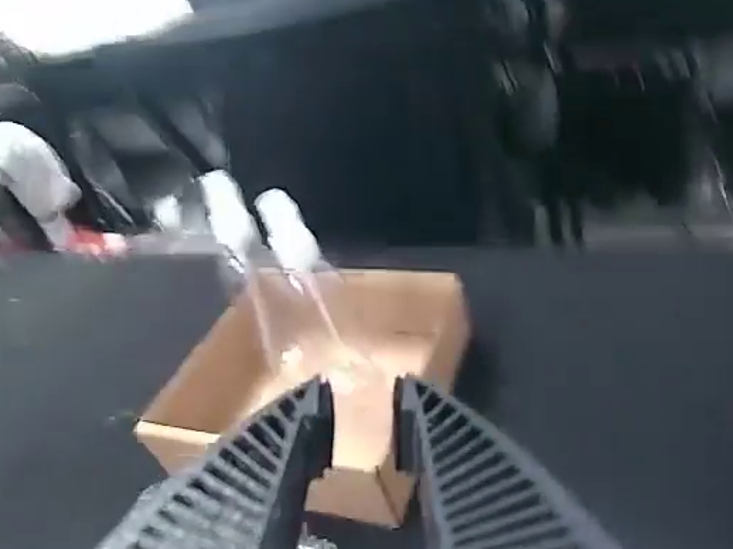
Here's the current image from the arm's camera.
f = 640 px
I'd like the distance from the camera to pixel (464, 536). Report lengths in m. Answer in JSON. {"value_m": 0.09}
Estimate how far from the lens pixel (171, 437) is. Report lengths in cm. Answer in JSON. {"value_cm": 34}
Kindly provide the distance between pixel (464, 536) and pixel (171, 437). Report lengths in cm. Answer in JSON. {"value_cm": 28}
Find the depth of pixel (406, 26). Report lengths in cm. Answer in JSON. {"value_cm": 59}
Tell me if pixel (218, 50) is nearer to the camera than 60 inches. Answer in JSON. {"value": true}
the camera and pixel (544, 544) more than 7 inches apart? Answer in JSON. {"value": false}
